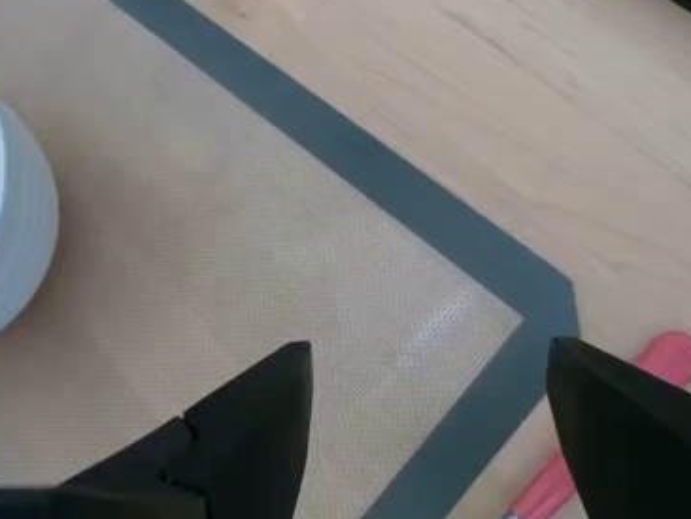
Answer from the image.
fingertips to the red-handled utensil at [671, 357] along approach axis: 11.3 cm
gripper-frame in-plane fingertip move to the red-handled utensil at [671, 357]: Right: 10.7 cm, down: 6.4 cm
